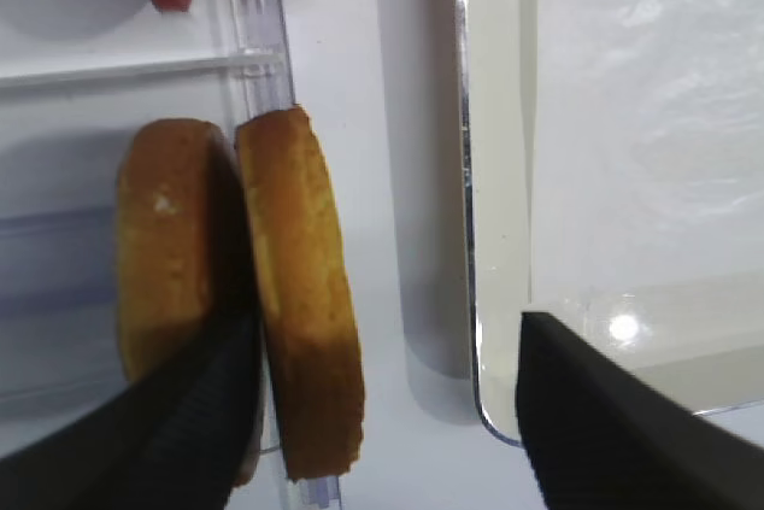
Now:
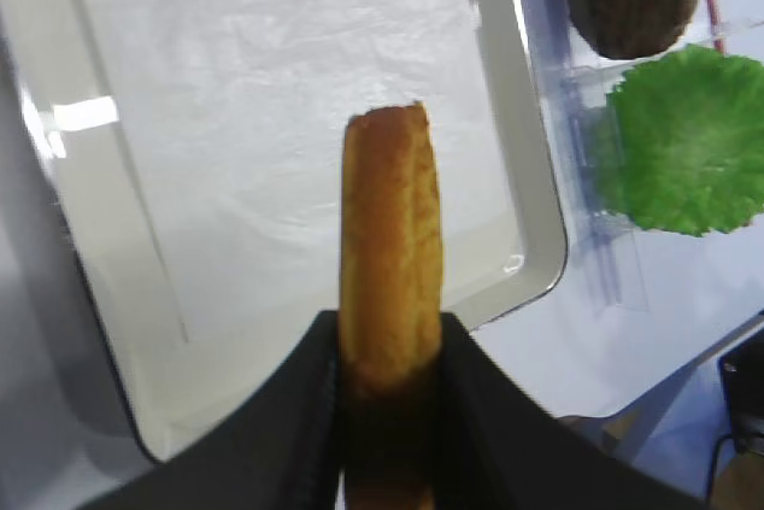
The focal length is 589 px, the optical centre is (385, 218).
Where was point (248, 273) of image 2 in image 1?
[609, 235]
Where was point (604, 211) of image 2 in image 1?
out of view
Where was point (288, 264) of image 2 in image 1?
[654, 236]
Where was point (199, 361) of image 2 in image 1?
hidden
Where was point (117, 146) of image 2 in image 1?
[522, 56]
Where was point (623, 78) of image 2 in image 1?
out of view
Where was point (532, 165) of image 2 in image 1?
out of view
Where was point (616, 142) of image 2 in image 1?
out of view
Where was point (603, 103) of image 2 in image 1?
out of view
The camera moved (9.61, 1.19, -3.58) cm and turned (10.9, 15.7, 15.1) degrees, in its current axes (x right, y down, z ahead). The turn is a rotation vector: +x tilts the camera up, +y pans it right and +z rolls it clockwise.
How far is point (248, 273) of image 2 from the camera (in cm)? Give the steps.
Match in image 1: (609, 235)
Lens distortion: small
Without the rotation = (609, 235) rotated by (-10.9, -15.7, -15.1) degrees = (452, 308)
Parallax in x = 452 - 248 = 204 px
Pixels from centre = 452 - 385 = 67 px
Depth = (focal length * move right - pixels from centre * move ahead) / parallax = (589 * 9.61 - 67 * (-3.58)) / 204 = (5660.29 - (-239.86)) / 204 = 5900.15 / 204 = 28.9 cm
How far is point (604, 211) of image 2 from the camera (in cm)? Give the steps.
Match in image 1: out of view, so can't triangulate
Depth by eye ≈ 39.8 cm
